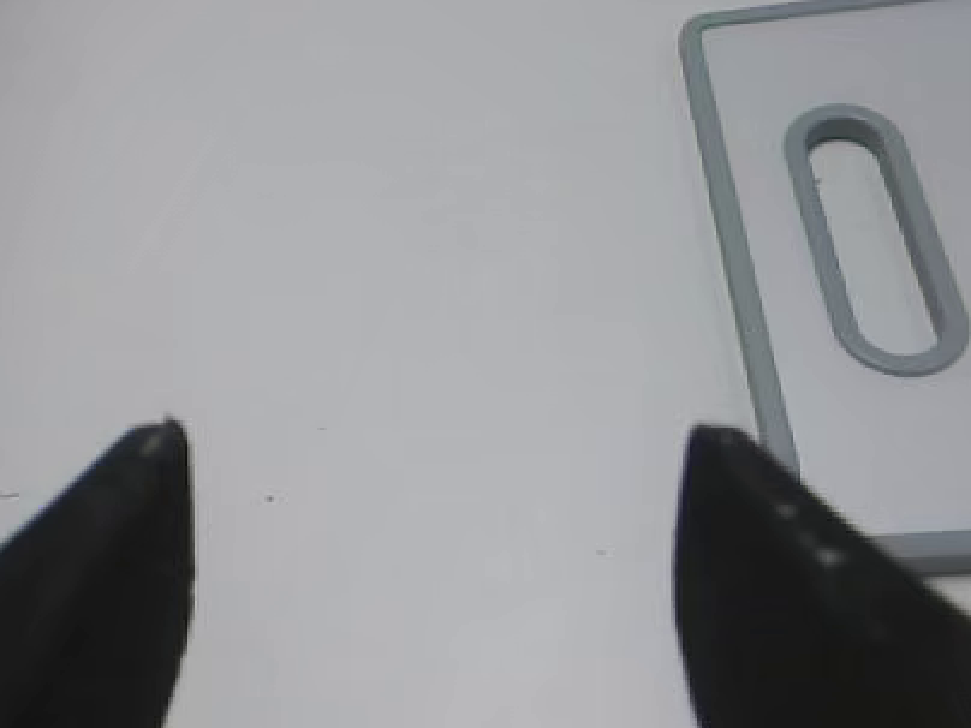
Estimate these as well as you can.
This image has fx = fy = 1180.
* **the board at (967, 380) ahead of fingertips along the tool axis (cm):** 21
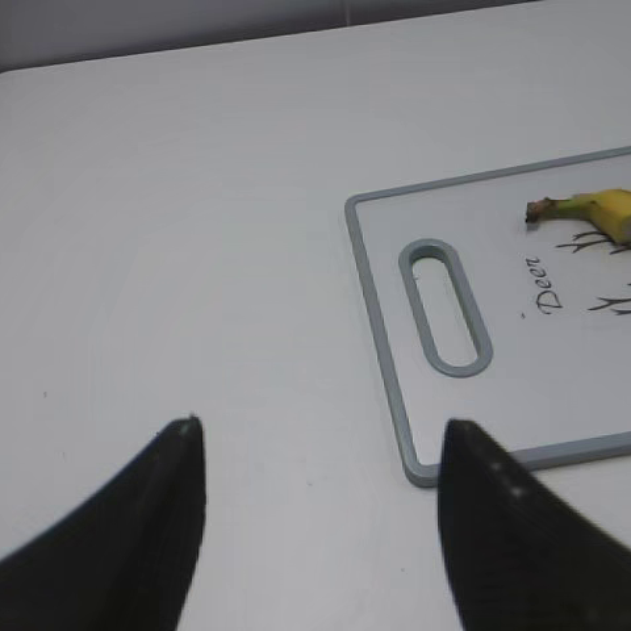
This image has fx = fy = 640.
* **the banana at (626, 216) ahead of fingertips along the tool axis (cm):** 30
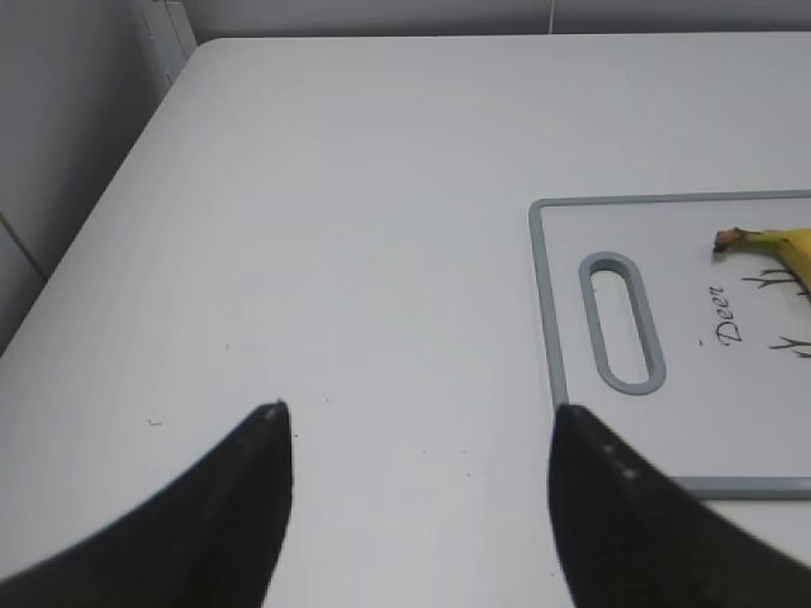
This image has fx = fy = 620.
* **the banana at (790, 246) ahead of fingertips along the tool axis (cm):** 29
